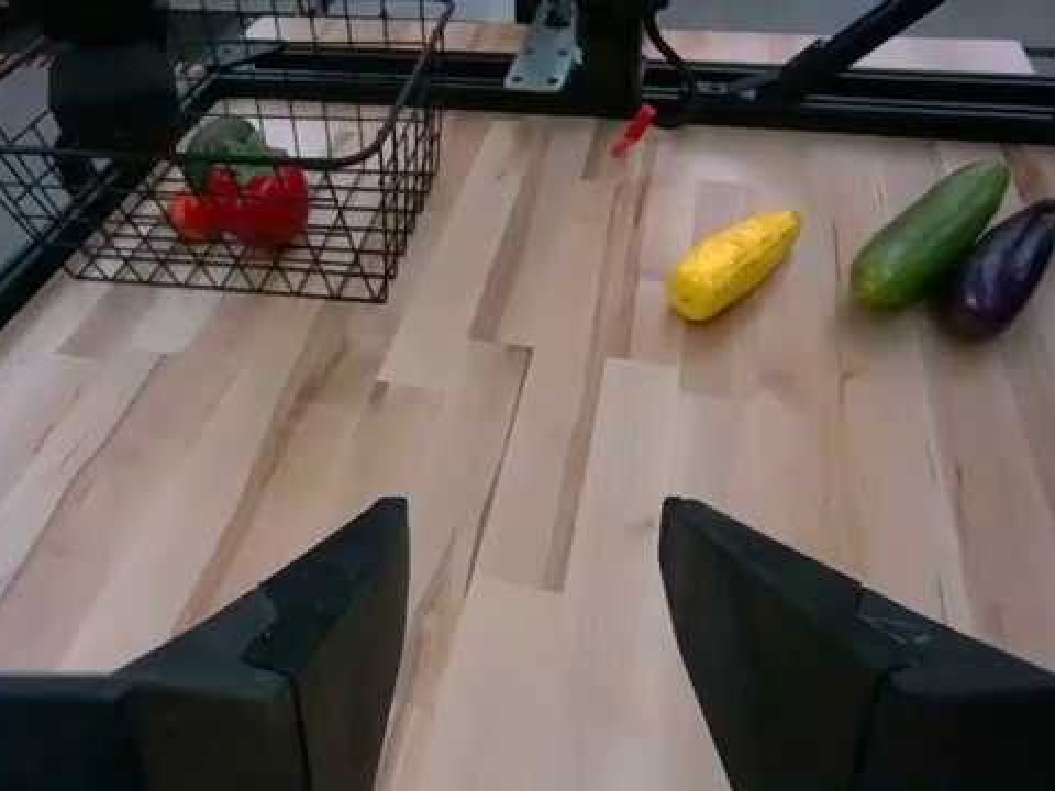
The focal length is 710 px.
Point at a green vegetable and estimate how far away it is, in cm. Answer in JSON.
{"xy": [913, 253], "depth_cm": 41.7}
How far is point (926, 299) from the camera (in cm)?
43.9
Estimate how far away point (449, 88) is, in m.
0.63
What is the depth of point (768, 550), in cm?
8.5
